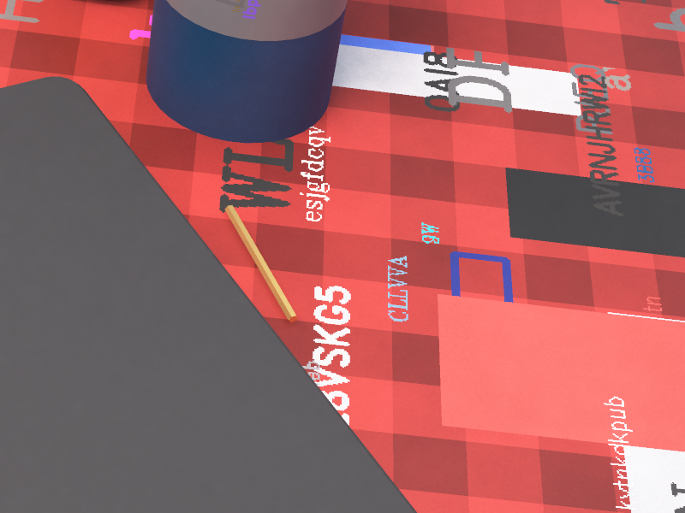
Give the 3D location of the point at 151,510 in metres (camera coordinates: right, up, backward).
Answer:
(-0.048, -0.064, -0.558)

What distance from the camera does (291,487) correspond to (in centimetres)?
57.0

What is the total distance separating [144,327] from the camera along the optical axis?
23.87 inches

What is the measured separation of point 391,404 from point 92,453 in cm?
9.1

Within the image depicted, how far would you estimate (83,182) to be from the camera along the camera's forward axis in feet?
2.127

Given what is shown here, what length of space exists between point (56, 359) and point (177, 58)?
0.419 feet

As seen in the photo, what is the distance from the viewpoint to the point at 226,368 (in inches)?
23.59

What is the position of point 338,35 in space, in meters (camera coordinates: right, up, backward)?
(-0.001, 0.069, -0.690)

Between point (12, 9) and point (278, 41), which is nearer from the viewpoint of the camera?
point (278, 41)

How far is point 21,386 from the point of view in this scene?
1.913ft

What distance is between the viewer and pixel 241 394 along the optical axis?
59.3 centimetres

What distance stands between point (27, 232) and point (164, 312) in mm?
49

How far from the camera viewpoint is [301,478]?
1.880ft

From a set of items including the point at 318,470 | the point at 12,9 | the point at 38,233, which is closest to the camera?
the point at 318,470

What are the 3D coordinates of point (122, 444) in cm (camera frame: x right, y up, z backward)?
(-5.7, -4.9, -57.3)

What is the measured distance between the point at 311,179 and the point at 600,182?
0.309ft

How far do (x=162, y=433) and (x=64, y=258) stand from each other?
0.234 feet

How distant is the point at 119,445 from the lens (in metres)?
0.573

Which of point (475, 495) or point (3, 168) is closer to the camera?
point (475, 495)

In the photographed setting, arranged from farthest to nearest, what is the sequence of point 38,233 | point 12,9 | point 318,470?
point 12,9 → point 38,233 → point 318,470

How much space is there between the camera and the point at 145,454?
571 mm

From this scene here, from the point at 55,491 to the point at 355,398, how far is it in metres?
0.097

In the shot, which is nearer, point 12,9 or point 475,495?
point 475,495
